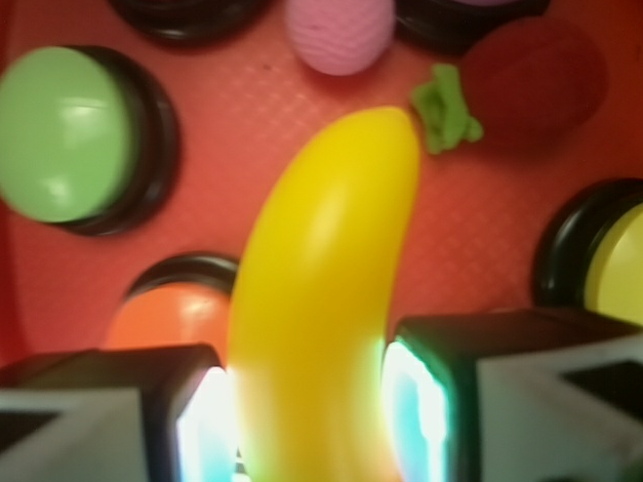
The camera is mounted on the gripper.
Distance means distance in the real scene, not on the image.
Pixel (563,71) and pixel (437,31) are 4.9 cm apart.
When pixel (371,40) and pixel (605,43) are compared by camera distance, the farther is pixel (605,43).
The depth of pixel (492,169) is 14.9 cm.
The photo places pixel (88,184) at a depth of 12.6 cm.
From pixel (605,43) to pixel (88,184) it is 23.0 cm.
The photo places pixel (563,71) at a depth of 11.3 cm.
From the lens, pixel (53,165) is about 12.4 cm away.
